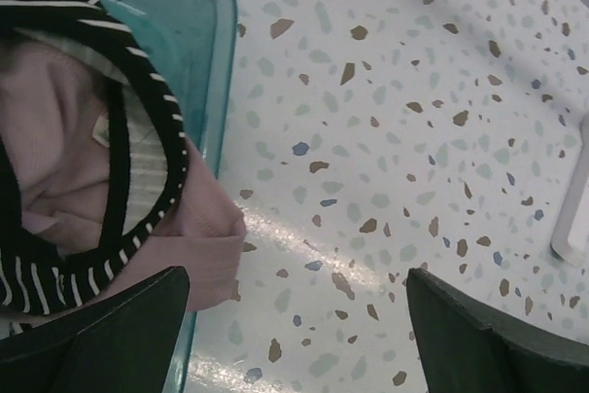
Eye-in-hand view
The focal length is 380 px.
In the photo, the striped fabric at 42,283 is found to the left of the gripper.
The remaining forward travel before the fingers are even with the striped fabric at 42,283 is 0.6 inches.
